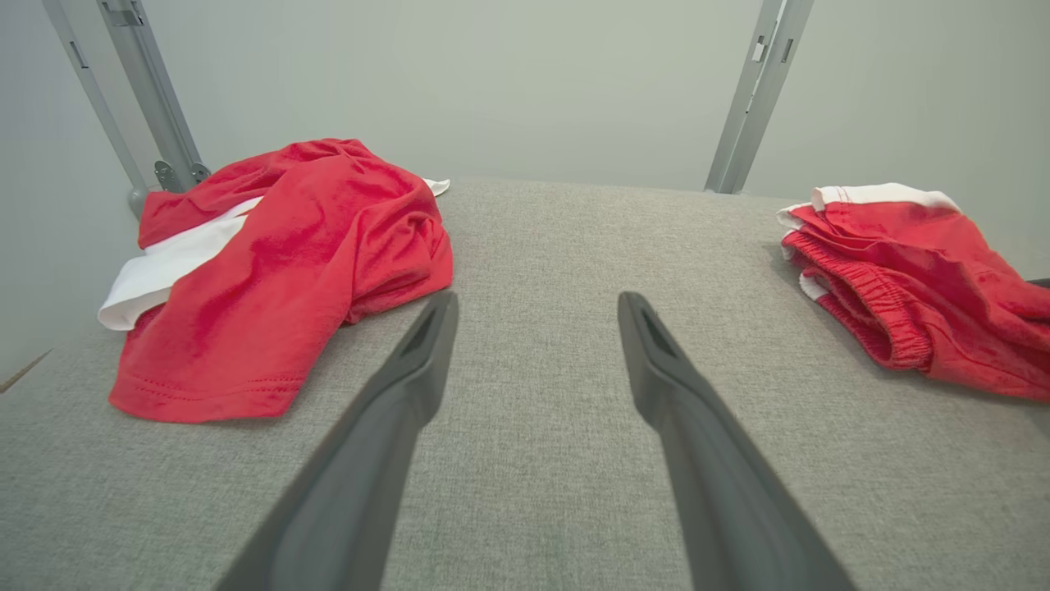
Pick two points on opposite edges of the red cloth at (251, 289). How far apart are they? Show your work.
Real span: about 19.7 cm
Endpoints: (131, 330), (441, 227)
Apparent span = sqrt((441 - 131)^2 + (330 - 227)^2) = 327 px
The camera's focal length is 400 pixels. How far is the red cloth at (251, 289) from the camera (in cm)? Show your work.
Depth = focal length * real span / apparent span = 400 * 19.7 / 327 = 24.1 cm
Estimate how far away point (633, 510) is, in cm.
16.8
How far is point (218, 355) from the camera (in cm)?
21.0
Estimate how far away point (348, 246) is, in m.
0.23
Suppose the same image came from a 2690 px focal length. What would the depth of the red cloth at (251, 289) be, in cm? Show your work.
Depth = focal length * real span / apparent span = 2690 * 19.7 / 327 = 162.1 cm
